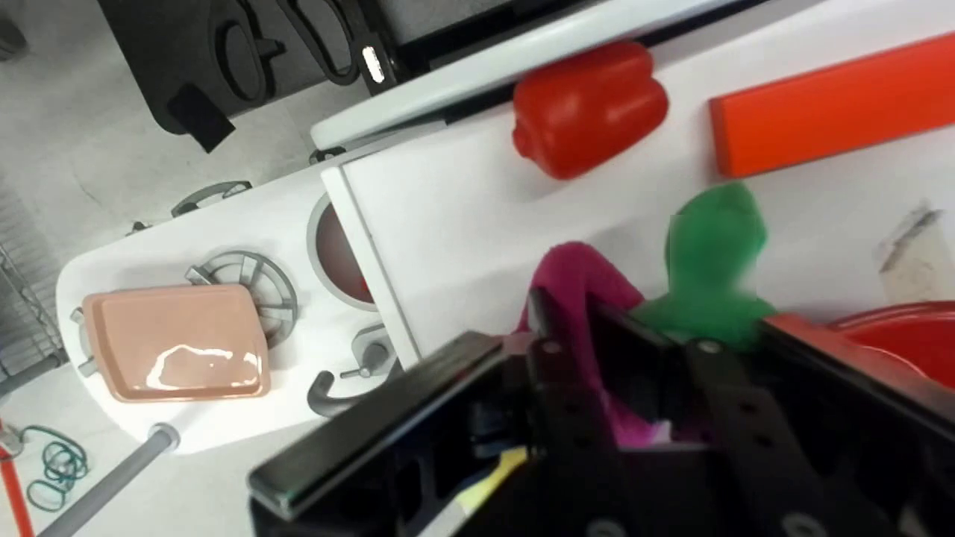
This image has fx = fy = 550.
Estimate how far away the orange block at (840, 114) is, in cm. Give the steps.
True size ≈ 2.9 cm
Edge pixels: (827, 67), (850, 150)
Size in the image = √((850 - 827)² + (150 - 67)²) = 86 px
Depth = focal length × true size / size in the image = 550 × 2.9 / 86 = 18.5 cm
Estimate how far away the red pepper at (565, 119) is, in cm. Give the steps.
True size ≈ 5.0 cm
Edge pixels: (512, 140), (658, 83)
Size in the image = √((658 - 512)² + (140 - 83)²) = 157 px
Depth = focal length × true size / size in the image = 550 × 5.0 / 157 = 17.5 cm
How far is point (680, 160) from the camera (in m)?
0.207
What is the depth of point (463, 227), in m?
0.222
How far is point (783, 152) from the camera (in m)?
0.191
